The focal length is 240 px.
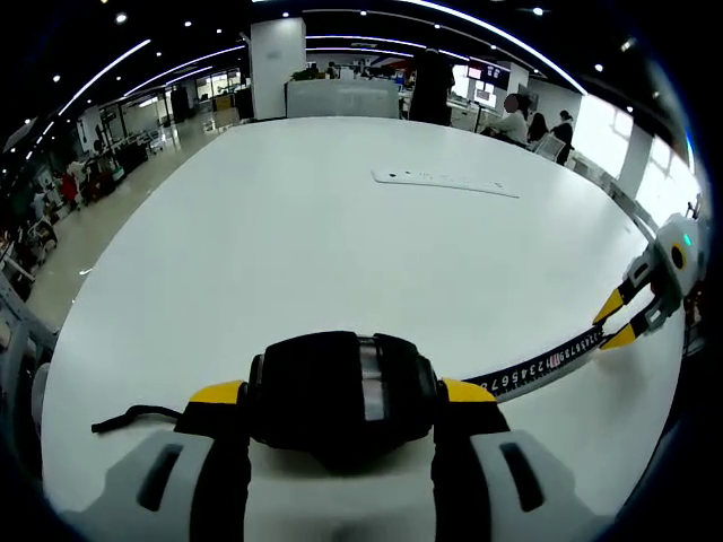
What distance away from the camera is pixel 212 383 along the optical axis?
0.453 feet

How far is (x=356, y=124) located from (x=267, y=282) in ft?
2.250

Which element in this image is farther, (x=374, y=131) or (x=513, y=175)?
(x=374, y=131)

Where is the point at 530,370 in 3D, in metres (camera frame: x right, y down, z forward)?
(0.140, 0.070, 0.146)

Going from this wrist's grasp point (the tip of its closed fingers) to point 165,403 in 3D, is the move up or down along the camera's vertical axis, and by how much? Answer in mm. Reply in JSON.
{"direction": "down", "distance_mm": 30}

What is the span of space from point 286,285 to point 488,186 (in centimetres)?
41.7

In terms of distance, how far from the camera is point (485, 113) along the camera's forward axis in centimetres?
236.4

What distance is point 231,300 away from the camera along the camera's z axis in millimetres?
186

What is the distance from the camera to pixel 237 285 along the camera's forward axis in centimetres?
19.7

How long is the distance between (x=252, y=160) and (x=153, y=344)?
39.5 centimetres

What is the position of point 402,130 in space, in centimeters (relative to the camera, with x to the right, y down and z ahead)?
(15.2, -48.5, 64.4)

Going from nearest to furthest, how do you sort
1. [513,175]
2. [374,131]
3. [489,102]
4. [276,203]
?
[276,203], [513,175], [374,131], [489,102]

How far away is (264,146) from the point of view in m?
0.478

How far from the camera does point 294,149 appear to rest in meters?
0.448

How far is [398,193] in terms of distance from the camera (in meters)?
0.324

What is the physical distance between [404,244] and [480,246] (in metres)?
0.098

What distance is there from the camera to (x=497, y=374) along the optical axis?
0.476 ft

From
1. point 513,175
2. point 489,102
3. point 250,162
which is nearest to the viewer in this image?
point 250,162

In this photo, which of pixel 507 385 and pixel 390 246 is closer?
pixel 507 385

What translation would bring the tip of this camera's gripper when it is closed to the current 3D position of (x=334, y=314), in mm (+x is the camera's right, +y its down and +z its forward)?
(-19, -34, 70)

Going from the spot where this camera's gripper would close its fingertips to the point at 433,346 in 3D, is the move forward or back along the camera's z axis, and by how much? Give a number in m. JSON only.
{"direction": "forward", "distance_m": 0.055}

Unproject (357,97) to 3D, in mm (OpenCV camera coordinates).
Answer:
(11, -746, 759)

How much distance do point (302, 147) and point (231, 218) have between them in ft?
0.973

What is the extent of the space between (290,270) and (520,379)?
8.49 inches

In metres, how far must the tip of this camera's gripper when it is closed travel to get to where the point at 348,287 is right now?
0.104

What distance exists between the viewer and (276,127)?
638 millimetres

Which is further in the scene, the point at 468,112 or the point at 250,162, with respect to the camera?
the point at 468,112
